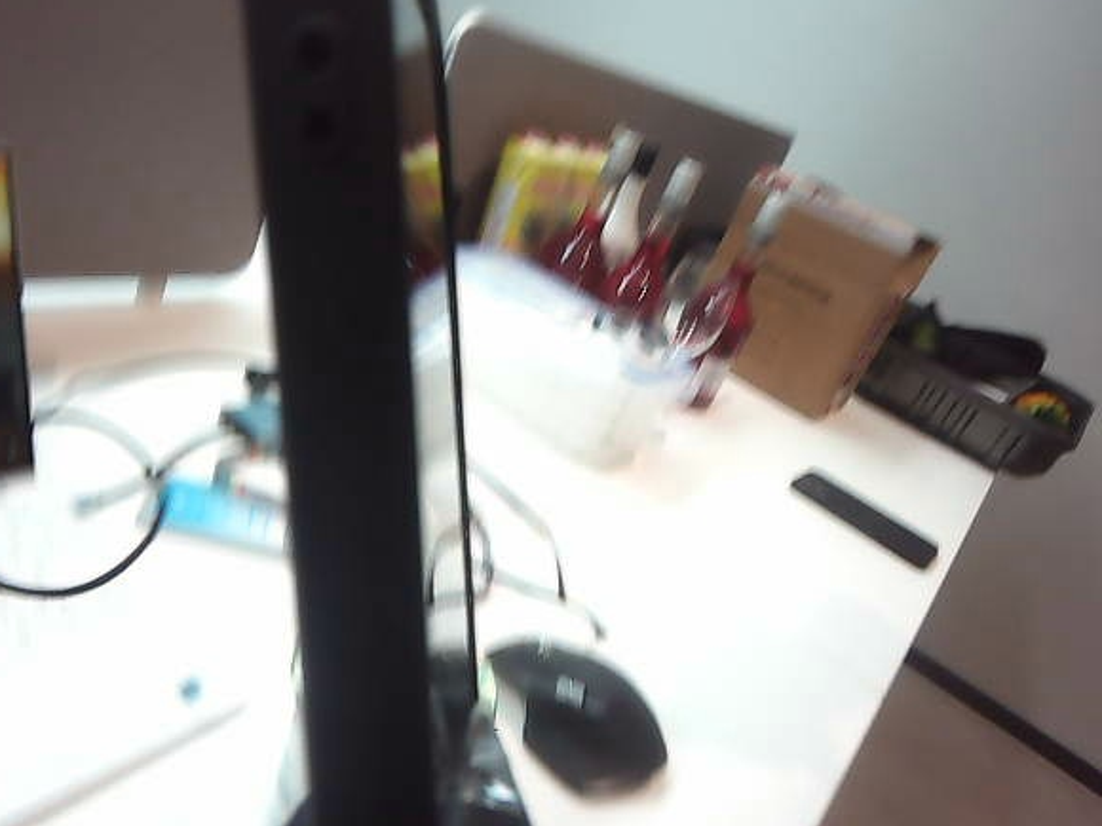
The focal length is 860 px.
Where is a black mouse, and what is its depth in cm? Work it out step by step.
Position in the image: (589, 726)
Edge pixels: (545, 642), (618, 788)
Apparent size = sqrt((618 - 545)^2 + (788 - 642)^2) = 163 px
Physical size ≈ 9.0 cm
Distance from the camera = focal length * physical size / apparent size = 860 * 9.0 / 163 = 47.5 cm
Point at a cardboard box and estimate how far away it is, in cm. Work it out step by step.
Position in the image: (842, 262)
Edge pixels: (751, 382), (852, 201)
Apparent size = sqrt((852 - 751)^2 + (382 - 201)^2) = 207 px
Physical size ≈ 28.7 cm
Distance from the camera = focal length * physical size / apparent size = 860 * 28.7 / 207 = 119.2 cm
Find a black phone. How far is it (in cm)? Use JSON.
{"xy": [914, 547], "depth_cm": 96.3}
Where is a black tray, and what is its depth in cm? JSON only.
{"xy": [905, 384], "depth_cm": 142.3}
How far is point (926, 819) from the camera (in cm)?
172.2
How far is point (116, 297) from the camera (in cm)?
78.9
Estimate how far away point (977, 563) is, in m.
2.08
